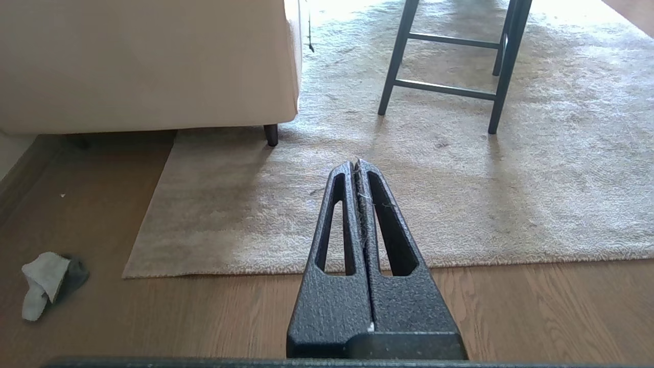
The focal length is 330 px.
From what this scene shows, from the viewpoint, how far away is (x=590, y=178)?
3.136 ft

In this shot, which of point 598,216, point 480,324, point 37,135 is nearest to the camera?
point 480,324

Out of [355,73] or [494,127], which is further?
[355,73]

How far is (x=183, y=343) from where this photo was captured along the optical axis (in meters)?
0.711

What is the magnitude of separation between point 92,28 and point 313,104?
680 mm

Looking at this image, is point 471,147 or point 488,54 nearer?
point 471,147

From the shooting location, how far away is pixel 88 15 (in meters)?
0.689

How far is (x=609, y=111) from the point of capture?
1140mm

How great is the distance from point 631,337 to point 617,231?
280 mm

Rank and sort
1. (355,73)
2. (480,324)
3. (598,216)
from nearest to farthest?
(480,324)
(598,216)
(355,73)

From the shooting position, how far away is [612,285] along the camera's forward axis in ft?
2.507

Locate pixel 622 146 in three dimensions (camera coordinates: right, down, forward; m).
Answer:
(0.935, -0.128, 1.035)

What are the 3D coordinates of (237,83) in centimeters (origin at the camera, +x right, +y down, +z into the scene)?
(-22.9, -26.3, 82.9)

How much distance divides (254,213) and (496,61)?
3.523 ft

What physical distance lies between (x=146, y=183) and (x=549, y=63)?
5.191 feet

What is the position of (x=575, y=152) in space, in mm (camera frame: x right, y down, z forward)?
(775, -110, 1020)

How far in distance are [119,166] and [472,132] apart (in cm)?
115.5

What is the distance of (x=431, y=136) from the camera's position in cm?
108.1

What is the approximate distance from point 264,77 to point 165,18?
0.242 meters

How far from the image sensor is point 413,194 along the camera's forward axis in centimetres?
93.2

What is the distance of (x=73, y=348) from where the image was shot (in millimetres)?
690

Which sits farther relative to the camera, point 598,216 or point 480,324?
point 598,216

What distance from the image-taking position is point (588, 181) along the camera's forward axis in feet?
3.110
